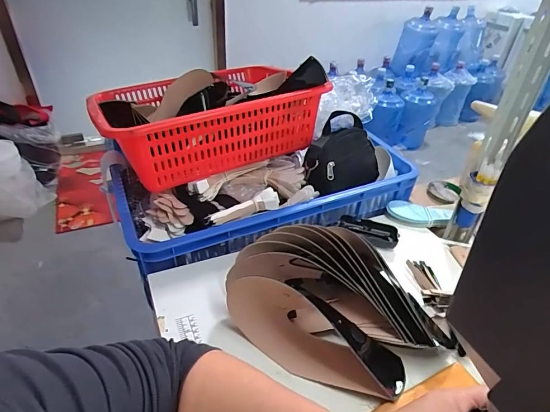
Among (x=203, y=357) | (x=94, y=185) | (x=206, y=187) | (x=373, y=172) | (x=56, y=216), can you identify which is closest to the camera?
(x=203, y=357)

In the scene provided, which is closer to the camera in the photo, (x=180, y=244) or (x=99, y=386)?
(x=99, y=386)

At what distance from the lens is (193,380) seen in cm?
32.4

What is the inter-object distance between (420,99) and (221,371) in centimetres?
233.7

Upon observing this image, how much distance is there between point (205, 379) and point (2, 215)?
170.1cm

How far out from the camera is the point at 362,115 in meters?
0.894

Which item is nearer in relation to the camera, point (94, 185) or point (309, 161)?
point (309, 161)

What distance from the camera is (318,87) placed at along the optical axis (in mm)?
647

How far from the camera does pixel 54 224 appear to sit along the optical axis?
1665 mm

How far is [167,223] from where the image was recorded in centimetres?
62.1

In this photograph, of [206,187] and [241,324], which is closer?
[241,324]

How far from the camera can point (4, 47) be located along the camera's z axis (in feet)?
5.648

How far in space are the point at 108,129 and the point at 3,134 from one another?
61.99 inches

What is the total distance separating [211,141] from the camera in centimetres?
62.9

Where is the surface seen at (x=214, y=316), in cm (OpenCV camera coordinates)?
(-8.7, 15.8, 51.9)

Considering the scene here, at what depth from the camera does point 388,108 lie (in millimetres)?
2231

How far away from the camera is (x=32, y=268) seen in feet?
4.942

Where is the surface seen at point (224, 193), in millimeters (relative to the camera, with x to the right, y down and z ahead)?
(-98, -24, 712)

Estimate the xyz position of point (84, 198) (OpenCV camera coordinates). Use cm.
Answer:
(-95.5, -3.8, 181.5)

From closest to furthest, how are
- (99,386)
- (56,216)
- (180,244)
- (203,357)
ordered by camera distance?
(99,386) → (203,357) → (180,244) → (56,216)

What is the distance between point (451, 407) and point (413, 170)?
22.86 inches

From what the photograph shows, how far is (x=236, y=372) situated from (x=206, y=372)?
2.7cm

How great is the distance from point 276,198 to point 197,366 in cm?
37.9
